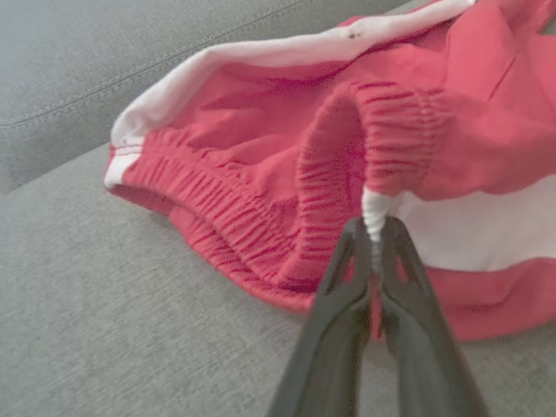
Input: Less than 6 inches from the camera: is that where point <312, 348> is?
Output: yes
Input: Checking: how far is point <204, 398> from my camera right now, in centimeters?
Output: around 14.2 centimeters
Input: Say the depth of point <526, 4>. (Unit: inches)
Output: around 7.7 inches
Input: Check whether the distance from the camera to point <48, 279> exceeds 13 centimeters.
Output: yes
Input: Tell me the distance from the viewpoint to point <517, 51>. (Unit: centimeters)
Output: around 14.7 centimeters
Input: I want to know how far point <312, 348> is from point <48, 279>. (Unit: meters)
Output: around 0.171 meters
